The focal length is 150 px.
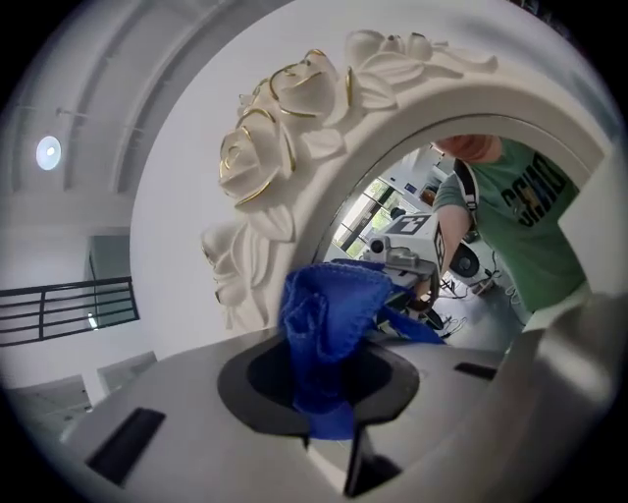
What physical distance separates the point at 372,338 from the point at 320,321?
0.106ft

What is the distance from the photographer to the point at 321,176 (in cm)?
6.6

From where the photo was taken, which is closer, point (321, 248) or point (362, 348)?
point (362, 348)

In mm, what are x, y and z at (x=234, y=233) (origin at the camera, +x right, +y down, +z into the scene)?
(-43, -10, 76)

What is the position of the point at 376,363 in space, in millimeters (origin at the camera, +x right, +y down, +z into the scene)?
(32, 56, 61)

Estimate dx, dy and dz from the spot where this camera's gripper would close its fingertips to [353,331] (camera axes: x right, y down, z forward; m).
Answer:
(0.014, -0.009, -0.036)

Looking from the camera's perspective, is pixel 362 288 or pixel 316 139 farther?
pixel 362 288

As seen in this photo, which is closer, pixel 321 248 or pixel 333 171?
pixel 333 171

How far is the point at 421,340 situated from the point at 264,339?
9.0cm

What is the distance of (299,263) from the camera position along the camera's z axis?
0.08 m

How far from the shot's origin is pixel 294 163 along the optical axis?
6.4cm

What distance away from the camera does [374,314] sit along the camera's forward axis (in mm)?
75

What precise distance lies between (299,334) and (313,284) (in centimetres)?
3.1

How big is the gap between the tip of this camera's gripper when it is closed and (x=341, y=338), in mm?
37

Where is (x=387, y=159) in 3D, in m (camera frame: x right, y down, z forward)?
(0.049, -0.061, 0.084)

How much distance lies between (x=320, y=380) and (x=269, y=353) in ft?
0.13

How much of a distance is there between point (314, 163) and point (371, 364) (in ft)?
0.34

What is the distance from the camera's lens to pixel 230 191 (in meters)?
0.07

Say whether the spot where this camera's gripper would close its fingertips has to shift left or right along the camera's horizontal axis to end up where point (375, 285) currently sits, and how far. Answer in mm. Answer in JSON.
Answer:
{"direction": "right", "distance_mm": 28}

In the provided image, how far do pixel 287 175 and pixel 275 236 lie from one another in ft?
0.10

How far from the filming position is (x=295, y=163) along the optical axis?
0.06 m

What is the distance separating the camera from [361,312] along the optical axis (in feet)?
0.25

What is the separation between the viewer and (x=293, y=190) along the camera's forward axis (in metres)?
0.07

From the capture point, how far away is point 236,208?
0.07 metres
